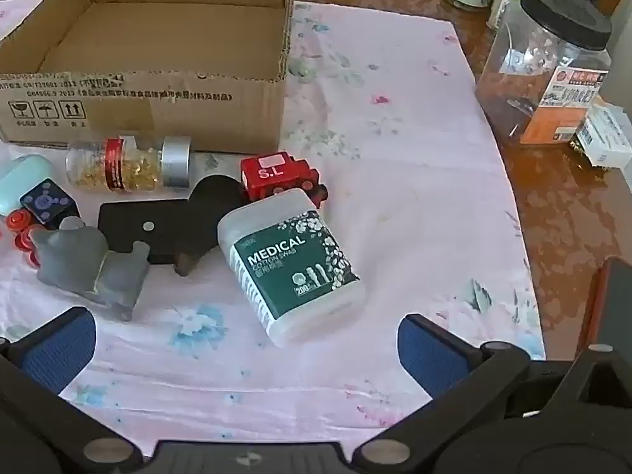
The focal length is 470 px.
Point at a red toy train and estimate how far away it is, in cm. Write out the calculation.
Position in the image: (276, 175)
Edges: (241, 173), (319, 181)
Span in the image = sqrt((319 - 241)**2 + (181 - 173)**2) = 78 px
Actual span ~ 5.4 cm
Depth = focal length * actual span / span in the image = 470 * 5.4 / 78 = 32.5 cm
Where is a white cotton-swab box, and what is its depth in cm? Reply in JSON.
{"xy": [292, 269], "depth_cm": 26.7}
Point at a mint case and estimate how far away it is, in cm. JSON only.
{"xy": [12, 182], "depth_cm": 32.8}
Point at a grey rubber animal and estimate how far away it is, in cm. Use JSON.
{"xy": [89, 264], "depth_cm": 26.8}
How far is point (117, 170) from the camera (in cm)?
32.2
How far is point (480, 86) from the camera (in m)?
0.428
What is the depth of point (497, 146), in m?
0.394
